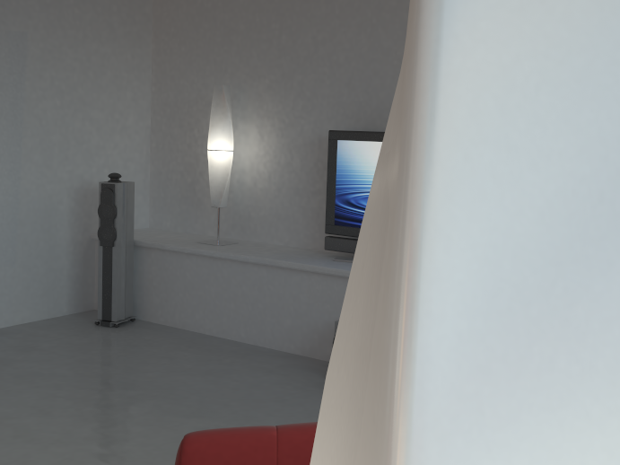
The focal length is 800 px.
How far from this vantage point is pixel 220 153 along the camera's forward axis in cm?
616

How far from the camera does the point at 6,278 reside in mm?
6065

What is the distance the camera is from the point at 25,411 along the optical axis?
432 cm

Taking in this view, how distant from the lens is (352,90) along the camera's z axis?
5855 millimetres

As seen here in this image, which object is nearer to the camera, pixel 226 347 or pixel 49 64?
pixel 226 347

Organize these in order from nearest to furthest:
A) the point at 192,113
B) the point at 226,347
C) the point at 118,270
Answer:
the point at 226,347 < the point at 118,270 < the point at 192,113

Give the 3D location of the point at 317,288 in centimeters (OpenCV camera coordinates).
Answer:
(5, 38, 544)

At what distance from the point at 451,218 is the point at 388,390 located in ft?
0.22

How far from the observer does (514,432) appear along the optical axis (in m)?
0.28

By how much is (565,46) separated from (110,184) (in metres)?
6.01

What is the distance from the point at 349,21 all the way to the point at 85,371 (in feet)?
10.0

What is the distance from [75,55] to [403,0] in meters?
2.66

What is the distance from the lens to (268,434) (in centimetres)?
223

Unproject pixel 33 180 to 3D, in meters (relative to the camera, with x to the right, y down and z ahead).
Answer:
(-2.12, -0.40, 6.17)

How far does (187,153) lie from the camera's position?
270 inches

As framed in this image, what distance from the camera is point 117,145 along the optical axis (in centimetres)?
680

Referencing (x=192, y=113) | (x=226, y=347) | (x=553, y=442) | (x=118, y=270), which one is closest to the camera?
(x=553, y=442)

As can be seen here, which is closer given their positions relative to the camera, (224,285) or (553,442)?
(553,442)

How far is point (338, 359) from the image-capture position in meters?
0.43

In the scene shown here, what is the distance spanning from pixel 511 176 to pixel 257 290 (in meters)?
5.49

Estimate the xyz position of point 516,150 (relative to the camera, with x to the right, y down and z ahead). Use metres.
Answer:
(0.07, -0.03, 0.29)

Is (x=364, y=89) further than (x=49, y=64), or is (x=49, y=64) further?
(x=49, y=64)

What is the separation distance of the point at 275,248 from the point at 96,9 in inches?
96.5
